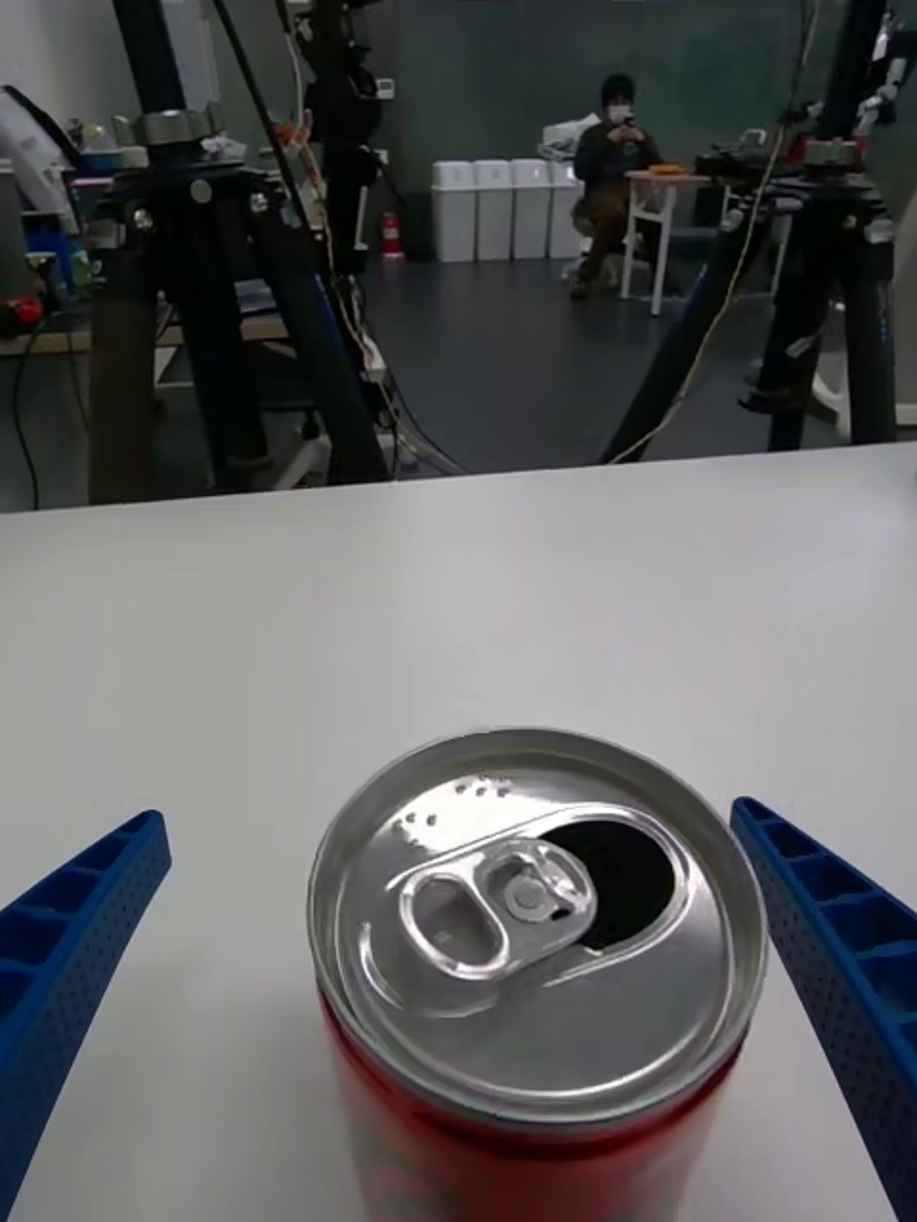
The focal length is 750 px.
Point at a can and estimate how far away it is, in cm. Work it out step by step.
Location: (501, 974)
Endpoints: (318, 975), (763, 975)
Size in pixels = 763 − 318 = 445 px
Actual size ≈ 4.7 cm
Distance = focal length × actual size ÷ size in pixels = 750 × 4.7 ÷ 445 = 7.9 cm
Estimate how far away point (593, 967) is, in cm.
8.1
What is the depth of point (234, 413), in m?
0.65
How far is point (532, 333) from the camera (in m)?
4.35
